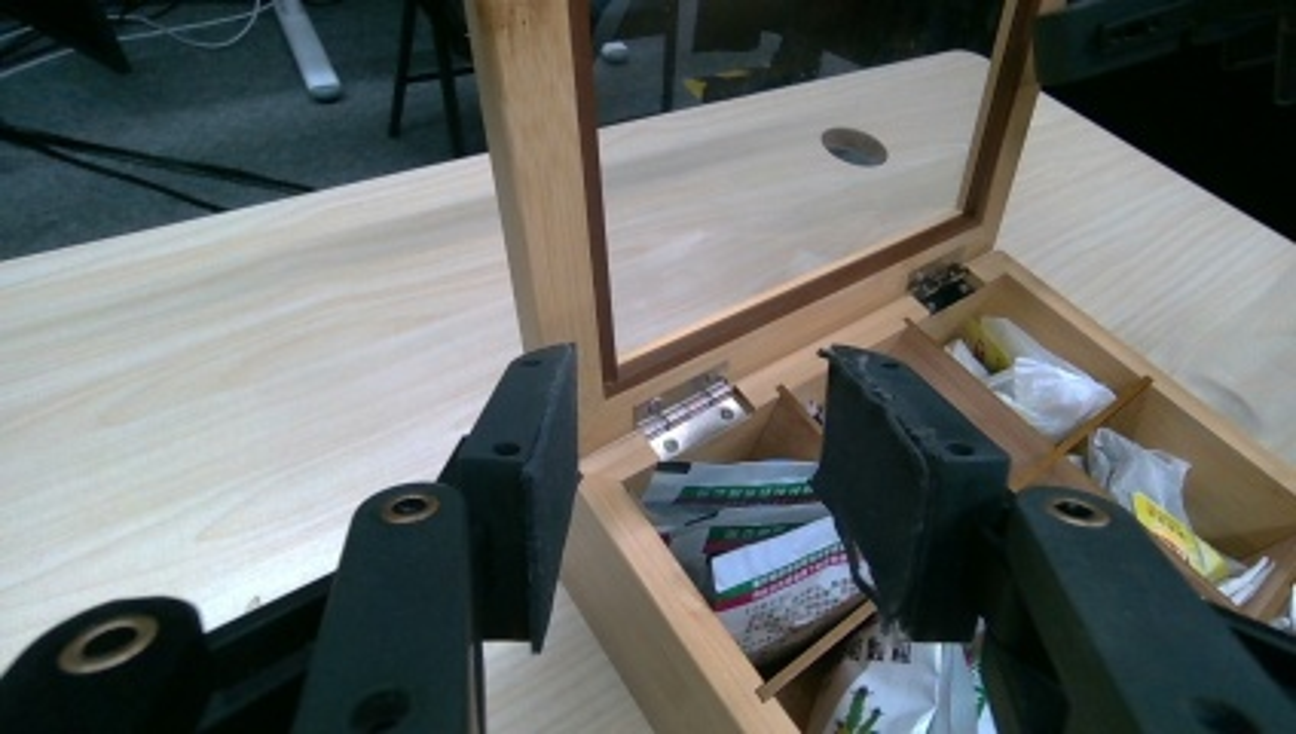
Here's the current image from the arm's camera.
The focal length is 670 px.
Hey, how wide's the hinge located at <698, 408> in inches?
0.7 inches.
Quick one: depth of the hinge located at <698, 408>?
[A] 8.5 inches [B] 4.4 inches
A
In this picture, how far from the camera is the box?
[A] 18.0 inches [B] 9.1 inches [C] 35.6 inches
B
